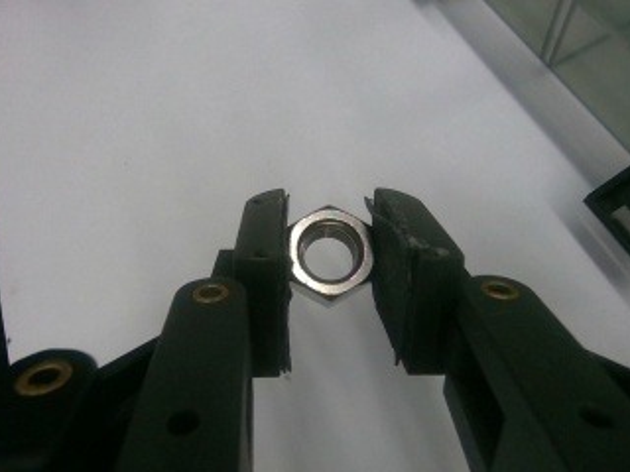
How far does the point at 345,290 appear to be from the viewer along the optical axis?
9.5 cm

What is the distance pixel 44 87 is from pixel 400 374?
0.206 metres

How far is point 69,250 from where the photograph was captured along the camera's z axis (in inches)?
6.42

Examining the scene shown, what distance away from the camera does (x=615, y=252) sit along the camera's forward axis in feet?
0.387

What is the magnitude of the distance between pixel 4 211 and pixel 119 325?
0.281 ft

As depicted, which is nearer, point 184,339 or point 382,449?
point 184,339

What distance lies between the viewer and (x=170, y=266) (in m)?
0.149

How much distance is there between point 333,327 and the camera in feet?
0.422

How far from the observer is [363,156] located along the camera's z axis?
14.5 cm

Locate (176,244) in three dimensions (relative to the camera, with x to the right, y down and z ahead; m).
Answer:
(-0.050, 0.003, 0.151)

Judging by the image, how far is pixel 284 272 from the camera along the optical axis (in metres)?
0.081

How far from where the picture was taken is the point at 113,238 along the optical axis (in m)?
0.159

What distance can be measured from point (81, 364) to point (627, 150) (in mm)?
145

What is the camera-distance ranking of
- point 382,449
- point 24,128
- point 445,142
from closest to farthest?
point 382,449 → point 445,142 → point 24,128

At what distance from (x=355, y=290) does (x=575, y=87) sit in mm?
96

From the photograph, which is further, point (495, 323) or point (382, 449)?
point (382, 449)

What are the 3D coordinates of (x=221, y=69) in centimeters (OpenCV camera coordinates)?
(-3.9, -6.8, 17.4)
